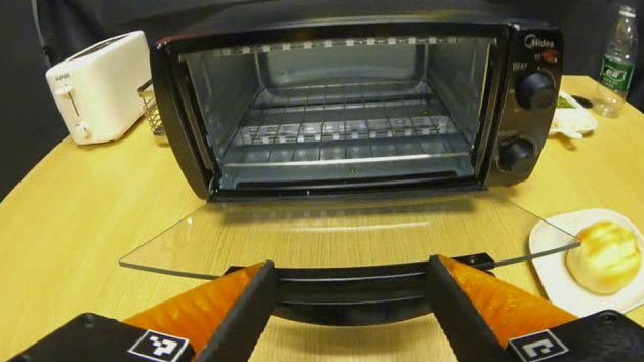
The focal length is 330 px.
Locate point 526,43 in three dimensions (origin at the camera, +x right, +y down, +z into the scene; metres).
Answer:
(0.147, -0.108, 0.183)

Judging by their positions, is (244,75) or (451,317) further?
(244,75)

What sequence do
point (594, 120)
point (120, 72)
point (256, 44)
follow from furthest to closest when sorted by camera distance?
point (120, 72)
point (594, 120)
point (256, 44)

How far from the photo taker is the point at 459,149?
29.2cm

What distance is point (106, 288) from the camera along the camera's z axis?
24.2cm

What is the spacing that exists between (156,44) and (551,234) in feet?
1.23

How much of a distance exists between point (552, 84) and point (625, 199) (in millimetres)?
201

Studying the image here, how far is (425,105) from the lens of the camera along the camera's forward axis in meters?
0.37

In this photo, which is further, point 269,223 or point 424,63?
point 424,63

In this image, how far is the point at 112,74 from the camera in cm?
40.0

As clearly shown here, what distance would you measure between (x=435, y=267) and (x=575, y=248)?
0.18 m

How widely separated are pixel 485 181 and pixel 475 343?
222 millimetres

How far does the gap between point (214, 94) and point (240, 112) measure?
0.07m

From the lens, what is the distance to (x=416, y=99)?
380 millimetres

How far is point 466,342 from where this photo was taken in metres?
0.09

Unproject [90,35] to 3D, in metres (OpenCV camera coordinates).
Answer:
(-0.565, -0.353, 0.558)

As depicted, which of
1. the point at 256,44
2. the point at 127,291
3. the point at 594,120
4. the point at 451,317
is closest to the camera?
the point at 451,317

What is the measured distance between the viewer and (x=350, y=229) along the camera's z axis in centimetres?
28.6

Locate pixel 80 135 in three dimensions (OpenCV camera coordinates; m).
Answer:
(-0.388, -0.061, 0.415)

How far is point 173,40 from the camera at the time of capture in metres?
0.20

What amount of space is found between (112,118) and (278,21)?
365 mm

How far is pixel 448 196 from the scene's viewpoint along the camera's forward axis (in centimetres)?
30.0
